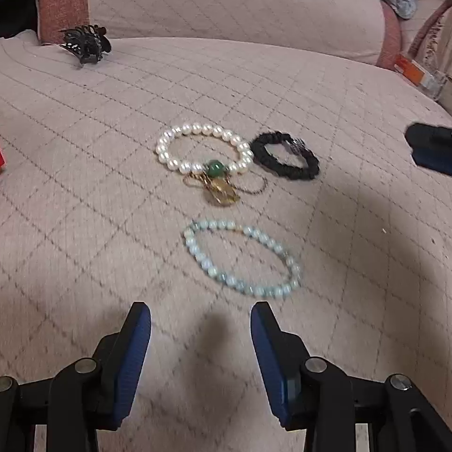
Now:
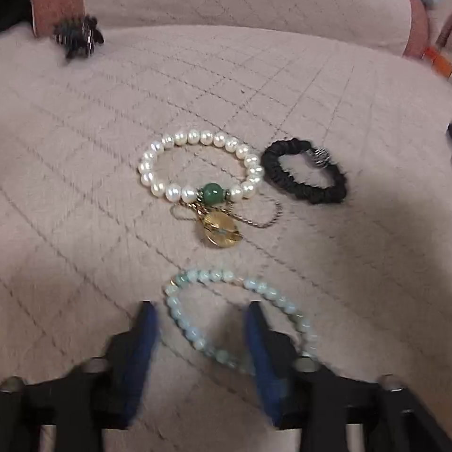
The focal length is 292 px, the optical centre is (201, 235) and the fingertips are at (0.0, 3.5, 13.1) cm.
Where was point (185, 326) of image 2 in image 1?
[202, 260]
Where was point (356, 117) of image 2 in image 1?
[328, 116]
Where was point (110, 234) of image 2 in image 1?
[137, 196]
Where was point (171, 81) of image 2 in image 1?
[174, 85]
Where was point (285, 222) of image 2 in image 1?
[270, 191]
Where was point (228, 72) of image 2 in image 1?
[220, 79]
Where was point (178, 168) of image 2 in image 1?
[185, 151]
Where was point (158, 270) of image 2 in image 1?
[176, 221]
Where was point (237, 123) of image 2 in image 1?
[229, 120]
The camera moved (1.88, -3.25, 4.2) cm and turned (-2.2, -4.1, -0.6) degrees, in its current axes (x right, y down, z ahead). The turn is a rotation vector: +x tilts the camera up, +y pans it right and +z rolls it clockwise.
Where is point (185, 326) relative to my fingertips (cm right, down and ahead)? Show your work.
In image 1: (202, 260)
Lens distortion: small
Without the rotation = (202, 260) rotated by (2.2, 4.1, 0.6) degrees = (223, 249)
Shift in y = 249 - 326 = -77 px
Pixels from centre = 249 - 235 = 14 px
Depth = (focal length * move down - pixels from centre * move ahead) / shift = (292 * (-3.25) - 14 * 4.2) / (-77) = (-949 - 58.8) / (-77) = -1007.8 / (-77) = 13.1 cm
Right of the camera = (x - centre x) * depth / focal length = (185 - 201) * 13.1 / 292 = -0.7 cm
Down from the camera = (y - centre y) * depth / focal length = (326 - 235) * 13.1 / 292 = 4.1 cm
From the fingertips = (right, down, depth) - fingertips = (-0.7, 4.1, 13.1) - (0.0, 3.5, 13.1) = (-0.7, 0.6, 0.0) cm
If I closed now, would that point be between the fingertips? yes
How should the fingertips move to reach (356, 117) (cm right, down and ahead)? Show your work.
In image 1: (328, 116)
Lens distortion: significant, but it mostly cancels in the depth
Without the rotation = (328, 116) rotated by (2.2, 4.1, 0.6) degrees = (358, 100)
Shift in y = 100 - 117 = -17 px
Pixels from centre = 100 - 235 = -135 px
Depth = (focal length * move down - pixels from centre * move ahead) / shift = (292 * (-3.25) - (-135) * 4.2) / (-17) = (-949 - (-567)) / (-17) = -382 / (-17) = 22.5 cm
Right of the camera ≈ 14.3 cm
Down from the camera ≈ -10.8 cm
From the fingertips = (right, down, depth) - fingertips = (14.3, -10.8, 22.5) - (0.0, 3.5, 13.1) = (14.3, -14.3, 9.4) cm
If I closed now, would that point be between the fingertips? no
